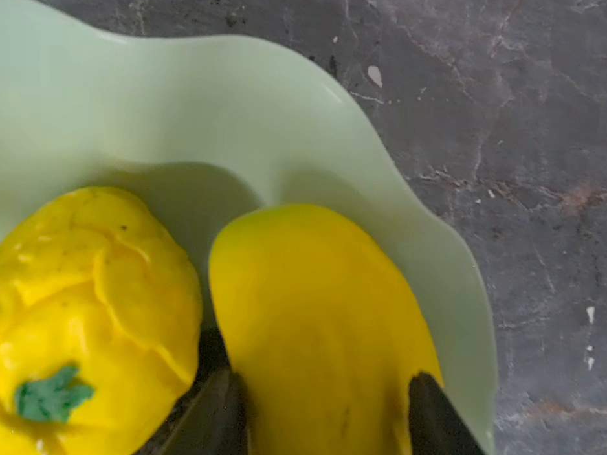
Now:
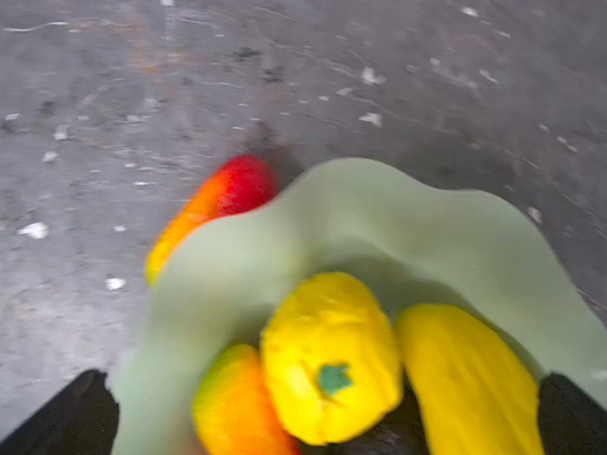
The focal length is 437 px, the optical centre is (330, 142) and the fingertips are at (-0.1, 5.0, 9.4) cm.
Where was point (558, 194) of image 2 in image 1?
[407, 42]
